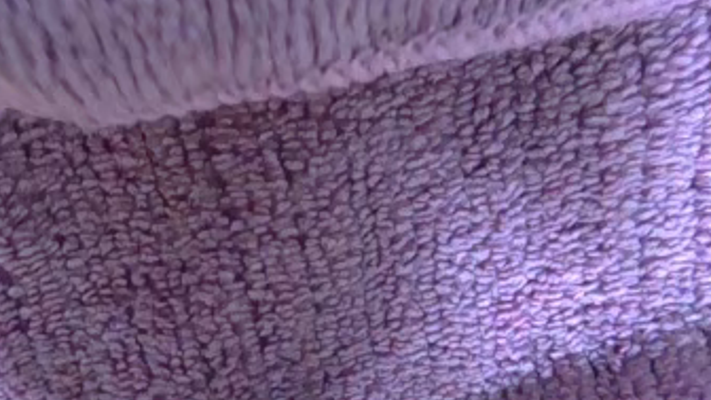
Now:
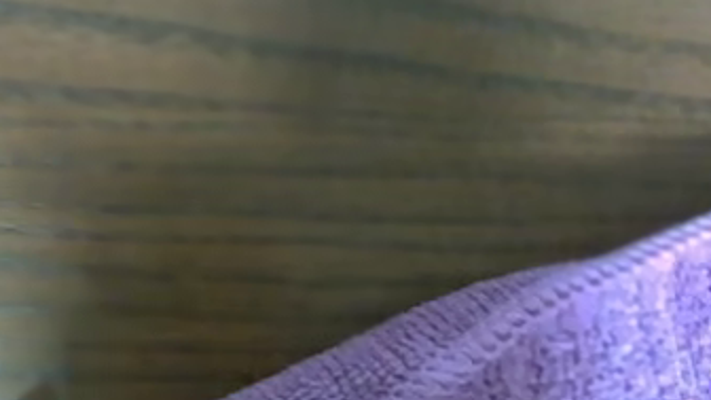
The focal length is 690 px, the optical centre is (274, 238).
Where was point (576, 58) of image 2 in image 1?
out of view
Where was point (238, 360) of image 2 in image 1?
out of view
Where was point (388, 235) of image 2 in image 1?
out of view
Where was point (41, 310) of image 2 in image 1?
out of view
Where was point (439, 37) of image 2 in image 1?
out of view
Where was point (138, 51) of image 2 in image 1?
out of view
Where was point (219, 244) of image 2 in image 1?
out of view
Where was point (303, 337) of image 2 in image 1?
out of view
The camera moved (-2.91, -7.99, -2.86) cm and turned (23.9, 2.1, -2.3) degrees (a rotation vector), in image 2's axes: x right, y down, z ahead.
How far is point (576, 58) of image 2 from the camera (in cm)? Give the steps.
Same point in image 1: out of view, so can't triangulate
Depth by eye: about 12.9 cm
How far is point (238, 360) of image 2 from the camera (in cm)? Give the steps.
Same point in image 1: out of view, so can't triangulate
Depth by eye: about 11.7 cm
